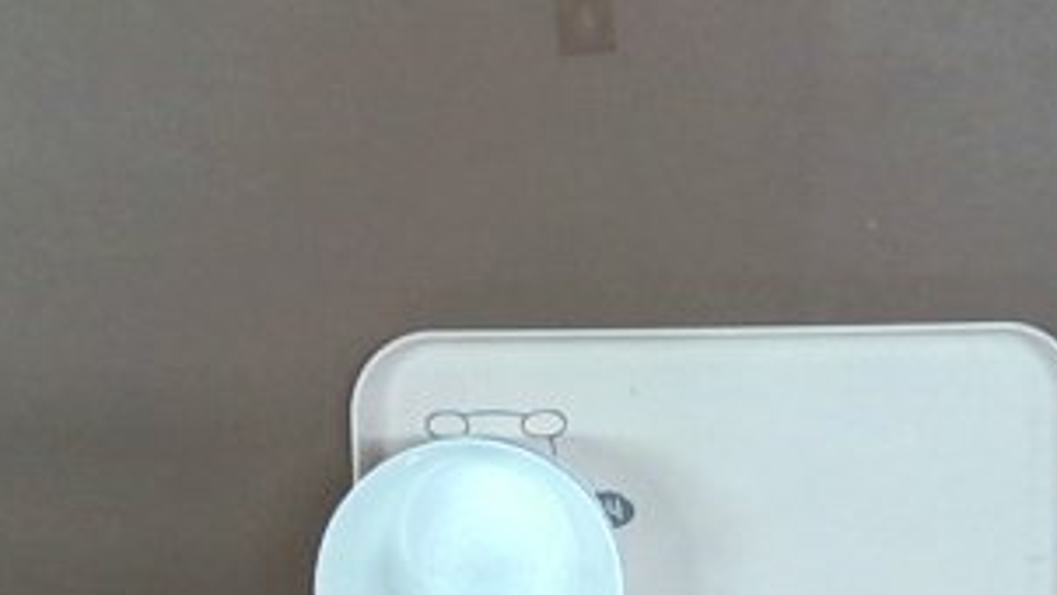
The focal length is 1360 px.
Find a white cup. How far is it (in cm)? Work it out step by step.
Location: (467, 575)
Edges: (316, 589), (621, 589)
Span in the image = 621 - 316 = 305 px
Actual span ~ 11.9 cm
Depth = focal length * actual span / span in the image = 1360 * 11.9 / 305 = 53.1 cm
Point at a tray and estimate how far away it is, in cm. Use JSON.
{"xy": [848, 505], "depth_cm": 57.4}
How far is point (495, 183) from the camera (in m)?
0.569
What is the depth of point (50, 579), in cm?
58.2
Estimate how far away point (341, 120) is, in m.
0.568
